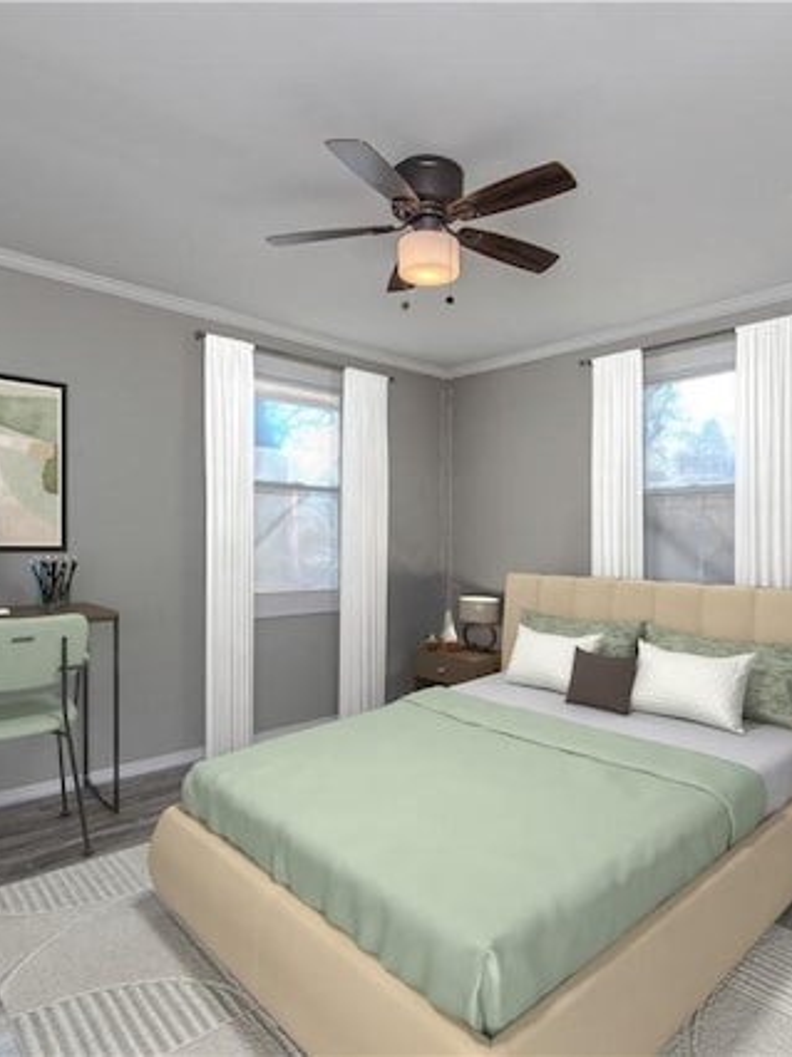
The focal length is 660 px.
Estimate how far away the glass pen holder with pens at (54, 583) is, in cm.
332.0
